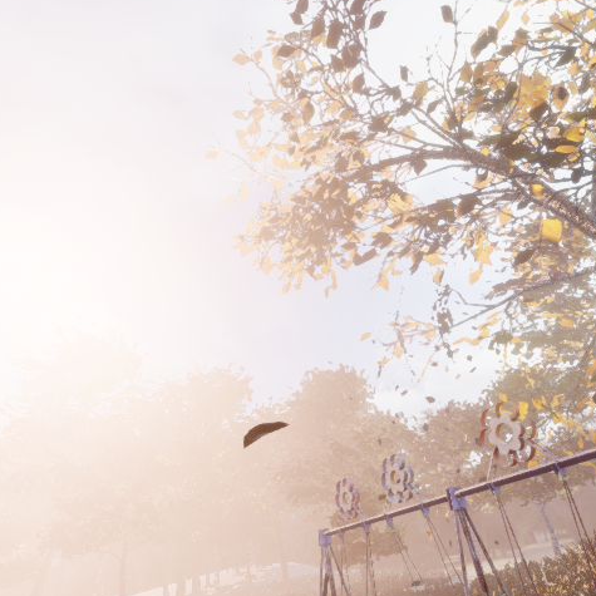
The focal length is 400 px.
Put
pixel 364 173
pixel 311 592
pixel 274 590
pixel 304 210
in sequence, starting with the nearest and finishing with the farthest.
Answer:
1. pixel 364 173
2. pixel 304 210
3. pixel 311 592
4. pixel 274 590

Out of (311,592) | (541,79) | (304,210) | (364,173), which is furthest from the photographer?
(311,592)

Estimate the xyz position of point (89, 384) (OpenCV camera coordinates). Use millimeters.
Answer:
(-31995, 13713, 64724)

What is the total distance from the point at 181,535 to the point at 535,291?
59.5 m

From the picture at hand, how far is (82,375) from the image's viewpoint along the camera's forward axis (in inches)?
2657

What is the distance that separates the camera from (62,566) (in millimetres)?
70380

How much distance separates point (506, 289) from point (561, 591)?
1180 inches

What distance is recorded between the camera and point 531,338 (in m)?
33.4

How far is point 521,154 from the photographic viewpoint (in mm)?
12109

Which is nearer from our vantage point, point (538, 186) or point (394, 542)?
point (538, 186)

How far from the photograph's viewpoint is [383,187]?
19.6 m

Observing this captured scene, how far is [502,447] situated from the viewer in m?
7.03

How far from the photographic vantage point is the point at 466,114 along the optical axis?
1681 cm

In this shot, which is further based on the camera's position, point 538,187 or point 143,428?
point 143,428

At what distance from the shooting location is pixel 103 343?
216 feet

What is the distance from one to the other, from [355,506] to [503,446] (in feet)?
18.0

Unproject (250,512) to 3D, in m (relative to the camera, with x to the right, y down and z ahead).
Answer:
(-8.66, 40.17, 73.47)

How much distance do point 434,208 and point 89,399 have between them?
62706mm

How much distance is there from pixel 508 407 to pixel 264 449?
3960 centimetres

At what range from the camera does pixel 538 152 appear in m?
11.9

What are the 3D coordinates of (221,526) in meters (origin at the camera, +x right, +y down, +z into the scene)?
(-14.82, 45.18, 77.98)

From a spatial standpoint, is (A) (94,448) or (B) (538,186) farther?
(A) (94,448)

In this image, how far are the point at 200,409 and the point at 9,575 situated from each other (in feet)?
98.5
